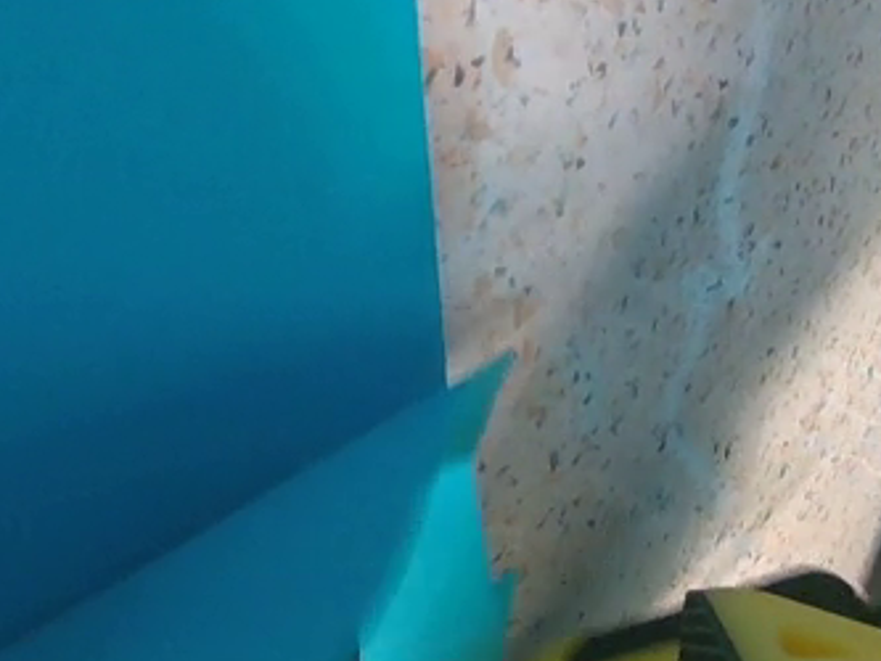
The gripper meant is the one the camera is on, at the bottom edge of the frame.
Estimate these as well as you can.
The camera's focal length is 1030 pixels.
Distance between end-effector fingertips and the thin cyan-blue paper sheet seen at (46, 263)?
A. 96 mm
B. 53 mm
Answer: B
